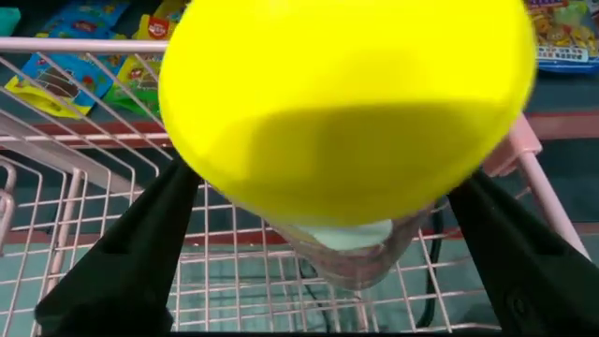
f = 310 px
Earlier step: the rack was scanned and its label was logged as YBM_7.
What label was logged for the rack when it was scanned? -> The rack's label was logged as YBM_7.
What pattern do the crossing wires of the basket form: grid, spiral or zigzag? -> Grid
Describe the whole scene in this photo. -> A large, blurry yellow object is close to the camera, with black gripper fingers on either side. Below it are a clear container and a pale wire basket or rack. Colorful snack-like packets lie in the background near the top.
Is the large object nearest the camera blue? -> No, it is yellow.
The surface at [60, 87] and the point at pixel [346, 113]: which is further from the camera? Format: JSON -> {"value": "surface at [60, 87]"}
